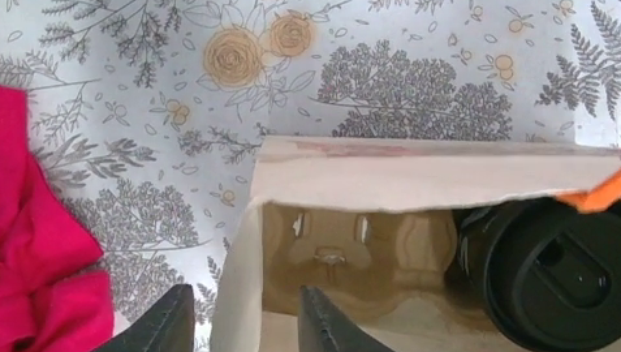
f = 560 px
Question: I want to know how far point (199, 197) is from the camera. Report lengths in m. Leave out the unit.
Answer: 0.388

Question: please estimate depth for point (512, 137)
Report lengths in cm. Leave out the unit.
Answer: 39.4

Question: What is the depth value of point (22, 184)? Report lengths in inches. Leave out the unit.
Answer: 14.6

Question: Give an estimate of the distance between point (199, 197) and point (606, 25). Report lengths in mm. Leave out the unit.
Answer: 291

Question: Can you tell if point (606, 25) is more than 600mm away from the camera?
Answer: no

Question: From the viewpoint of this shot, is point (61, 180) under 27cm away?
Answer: no

